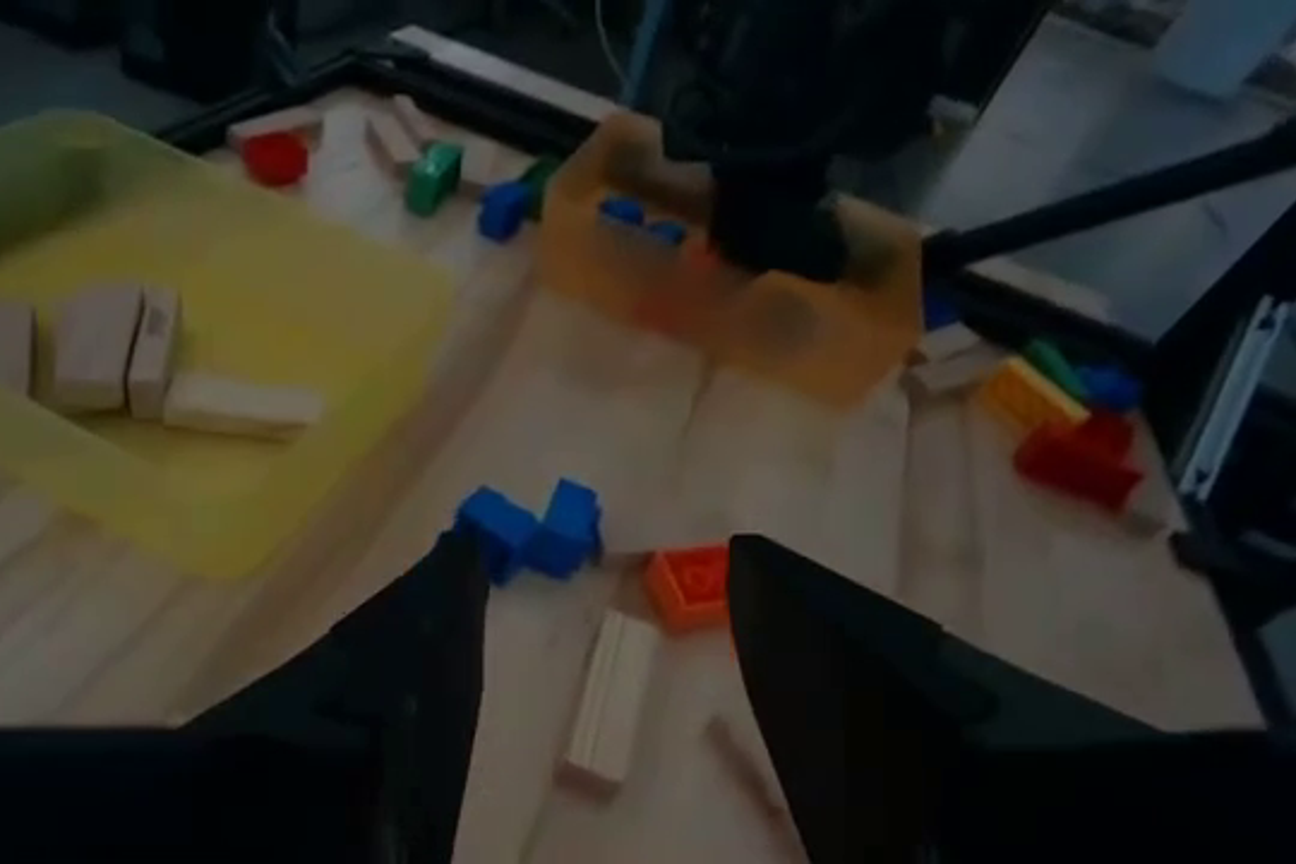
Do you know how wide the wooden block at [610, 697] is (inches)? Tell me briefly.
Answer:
The wooden block at [610, 697] measures 0.9 in across.
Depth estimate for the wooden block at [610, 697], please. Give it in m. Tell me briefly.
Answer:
The z-distance from the camera to the wooden block at [610, 697] is 0.310 m.
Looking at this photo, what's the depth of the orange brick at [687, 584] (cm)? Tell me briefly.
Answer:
The orange brick at [687, 584] is at a depth of 35.2 cm.
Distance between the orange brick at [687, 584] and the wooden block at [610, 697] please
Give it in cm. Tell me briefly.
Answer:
Between the orange brick at [687, 584] and the wooden block at [610, 697], the distance is 6.8 cm.
